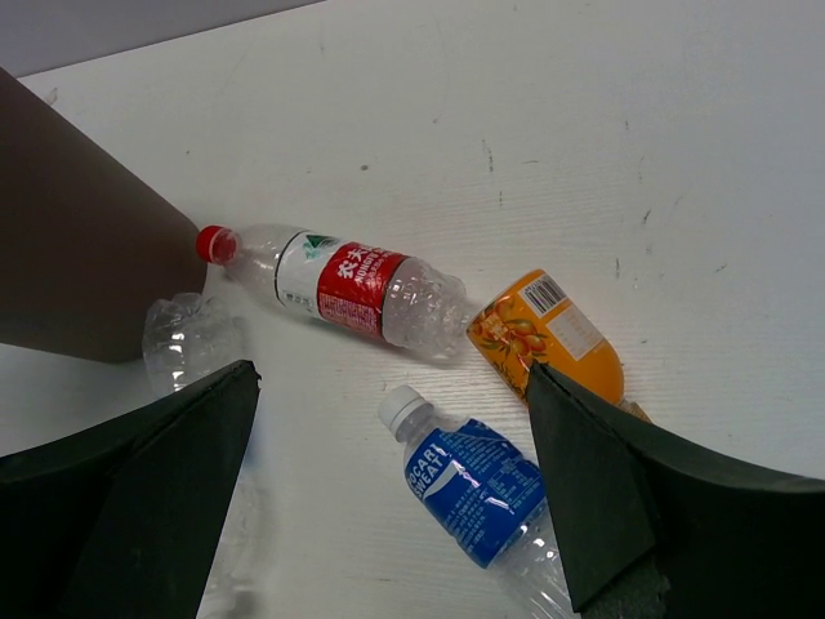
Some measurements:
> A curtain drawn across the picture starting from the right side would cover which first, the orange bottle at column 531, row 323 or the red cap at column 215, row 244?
the orange bottle
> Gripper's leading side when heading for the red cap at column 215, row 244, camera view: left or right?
left
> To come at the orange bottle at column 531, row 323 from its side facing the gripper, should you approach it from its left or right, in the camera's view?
left
